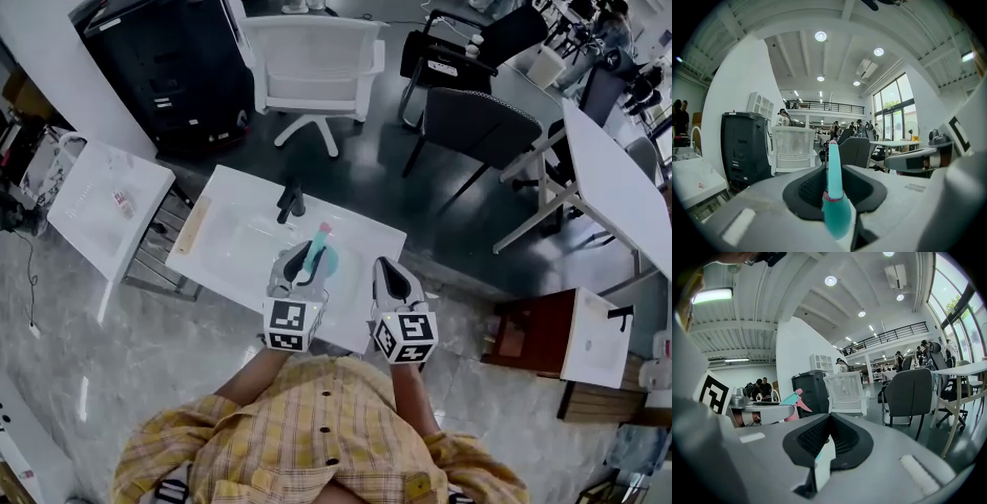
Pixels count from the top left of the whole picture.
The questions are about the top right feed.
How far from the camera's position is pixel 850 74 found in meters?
4.603

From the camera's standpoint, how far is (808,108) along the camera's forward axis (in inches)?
223.31

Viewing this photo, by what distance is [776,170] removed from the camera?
58.5 cm

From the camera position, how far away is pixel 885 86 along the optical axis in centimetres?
383.7

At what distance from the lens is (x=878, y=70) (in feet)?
11.987

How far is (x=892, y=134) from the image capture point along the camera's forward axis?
3530 mm

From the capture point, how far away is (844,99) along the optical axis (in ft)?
19.309

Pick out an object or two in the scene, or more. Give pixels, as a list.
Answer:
- bottle (833,197)

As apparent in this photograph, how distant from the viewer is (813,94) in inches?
257.70

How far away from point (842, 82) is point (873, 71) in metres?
2.539

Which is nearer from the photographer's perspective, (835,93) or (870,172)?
(870,172)

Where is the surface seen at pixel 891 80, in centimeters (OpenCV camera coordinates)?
(353.1, -276.3, 321.2)

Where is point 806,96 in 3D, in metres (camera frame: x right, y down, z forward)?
(-2.419, -3.007, 6.879)

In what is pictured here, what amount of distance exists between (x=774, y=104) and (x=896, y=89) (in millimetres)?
6280

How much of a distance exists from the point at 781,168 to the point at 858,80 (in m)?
6.422

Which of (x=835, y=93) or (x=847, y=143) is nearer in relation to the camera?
(x=847, y=143)

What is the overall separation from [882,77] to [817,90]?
15.349 ft
